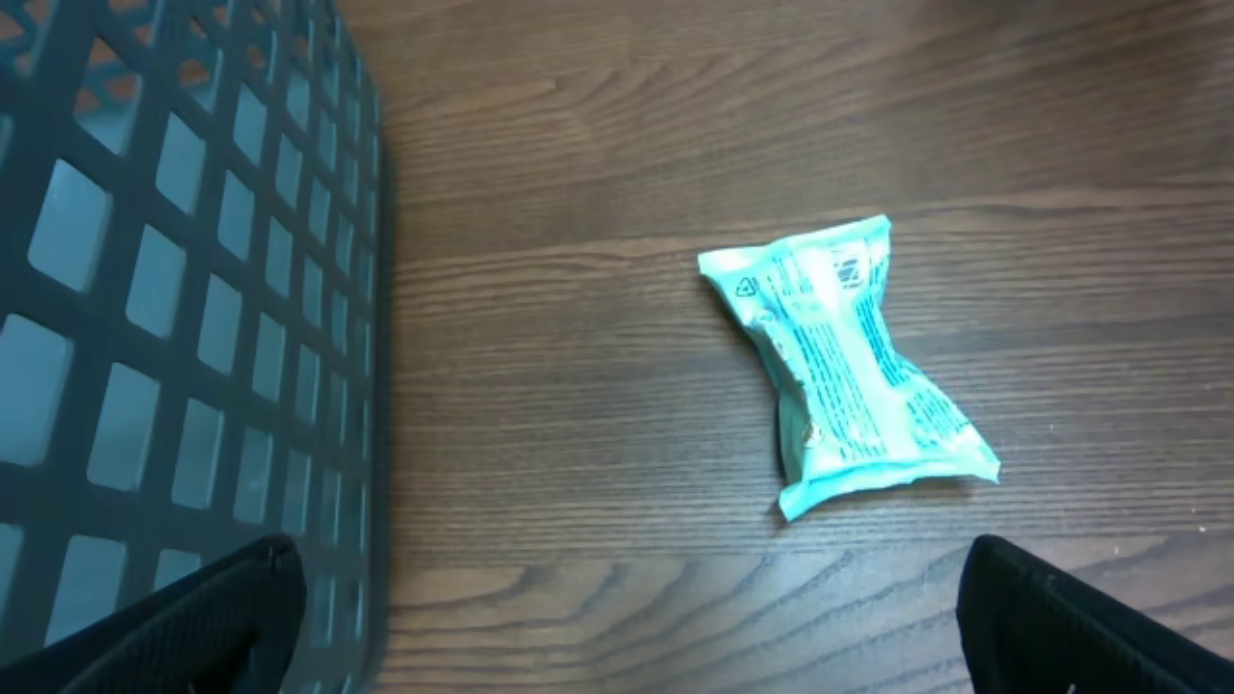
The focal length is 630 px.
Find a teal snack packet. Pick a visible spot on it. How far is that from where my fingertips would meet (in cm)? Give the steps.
Where the fingertips would meet: at (613, 570), depth ≈ 9.5 cm
Teal snack packet: at (876, 432), depth ≈ 23.5 cm
Forward = object depth − fingertip depth = 23.5 − 9.5 = 14.0 cm
Right of the fingertips ≈ 9.7 cm
Down from the fingertips ≈ -0.2 cm
Straight-line distance = √(forward² + right² + down²) = √(14.0² + 9.7² + (-0.2)²) = 17.0 cm
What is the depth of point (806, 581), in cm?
25.1
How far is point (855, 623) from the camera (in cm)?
24.2
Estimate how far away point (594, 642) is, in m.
0.25
